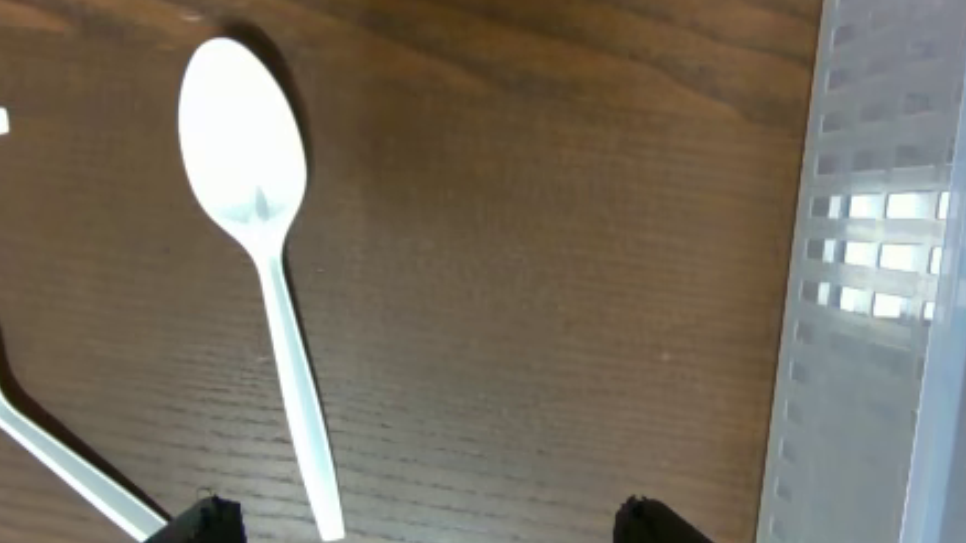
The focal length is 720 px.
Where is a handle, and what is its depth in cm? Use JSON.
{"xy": [292, 360], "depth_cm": 24.2}
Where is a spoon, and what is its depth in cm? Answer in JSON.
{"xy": [237, 129], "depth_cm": 22.7}
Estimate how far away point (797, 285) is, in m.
0.240
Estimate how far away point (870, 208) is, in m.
0.198
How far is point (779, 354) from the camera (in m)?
0.250
